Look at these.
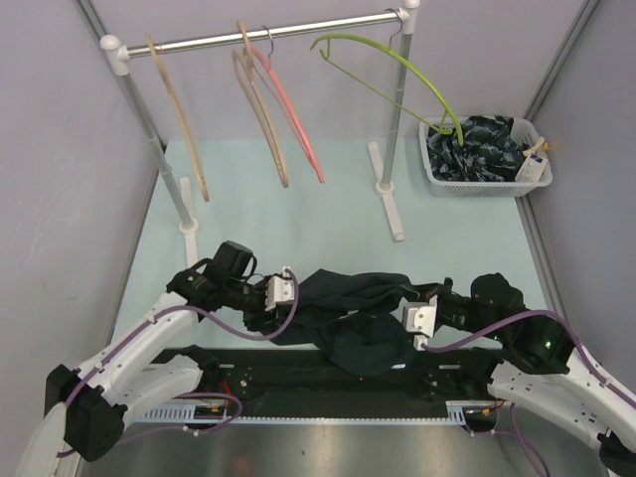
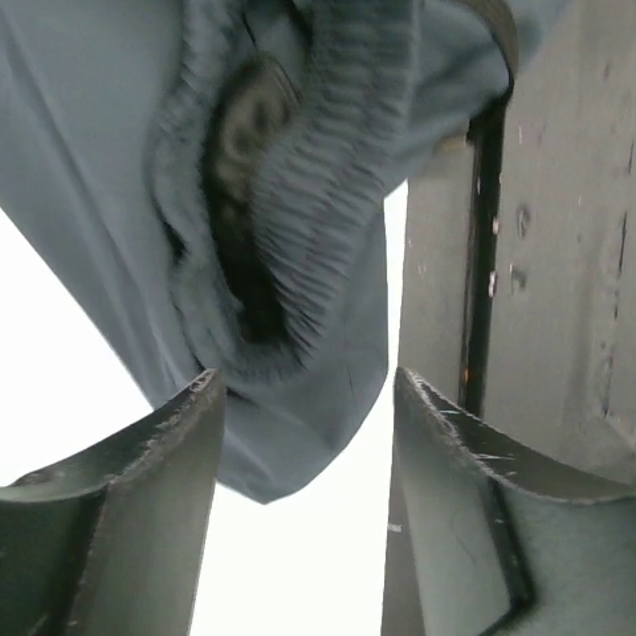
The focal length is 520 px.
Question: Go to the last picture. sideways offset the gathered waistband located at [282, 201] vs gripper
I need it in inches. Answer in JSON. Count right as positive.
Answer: {"right_in": -0.3}

